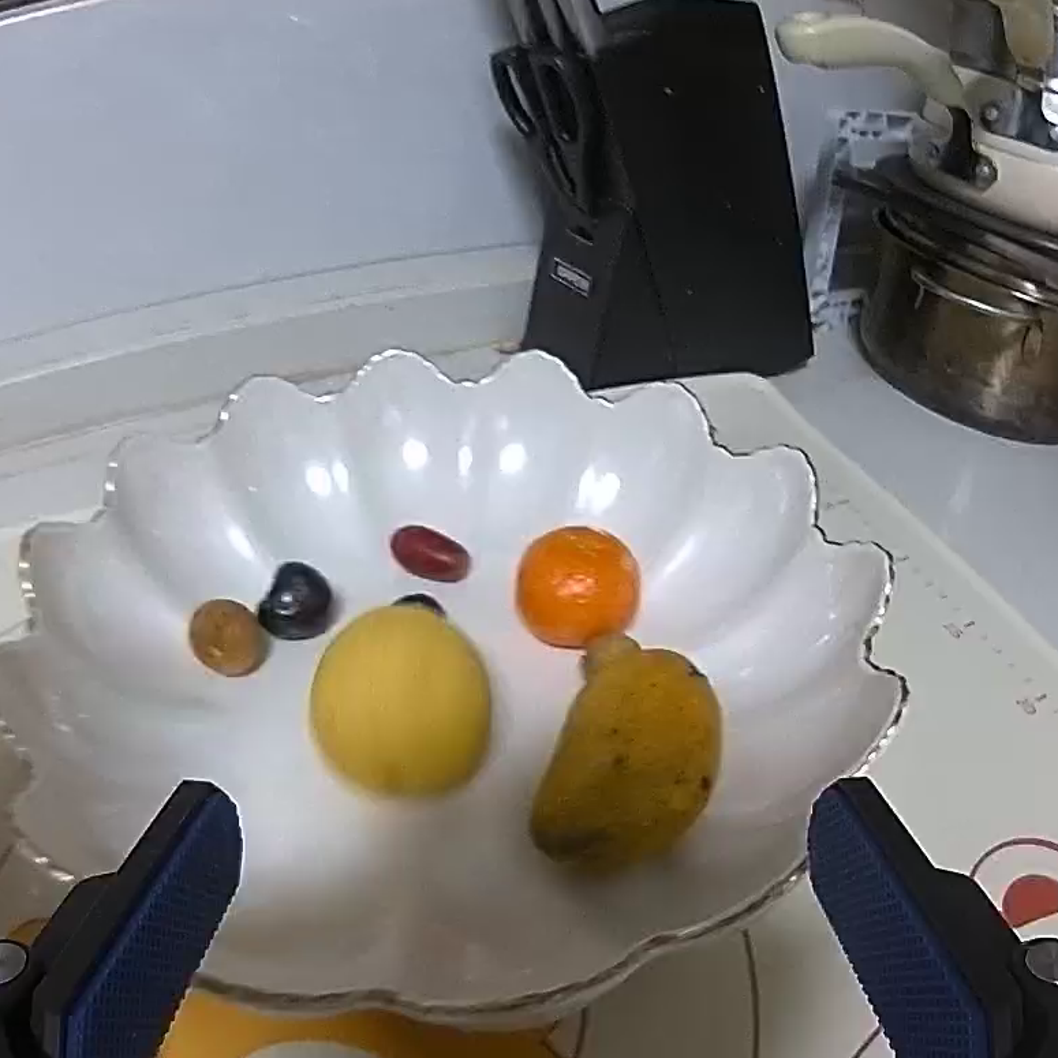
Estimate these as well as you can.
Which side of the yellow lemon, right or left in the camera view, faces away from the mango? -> left
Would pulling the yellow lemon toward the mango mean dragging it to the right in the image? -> yes
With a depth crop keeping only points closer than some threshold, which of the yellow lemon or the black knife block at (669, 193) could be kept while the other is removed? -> the yellow lemon
